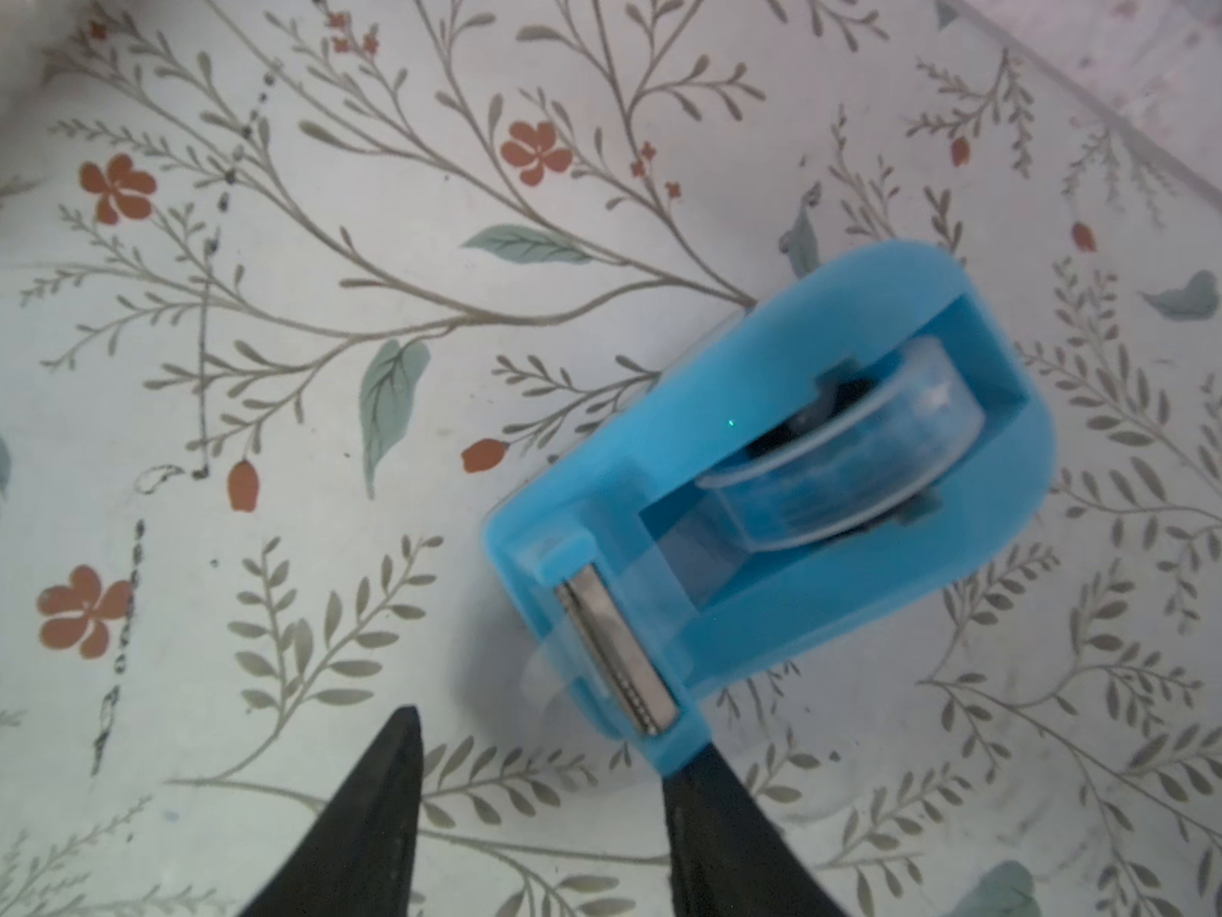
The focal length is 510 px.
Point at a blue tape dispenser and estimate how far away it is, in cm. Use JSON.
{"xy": [824, 469], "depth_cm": 7.6}
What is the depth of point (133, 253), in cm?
10.8
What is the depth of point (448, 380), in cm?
11.6
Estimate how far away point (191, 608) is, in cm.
10.5
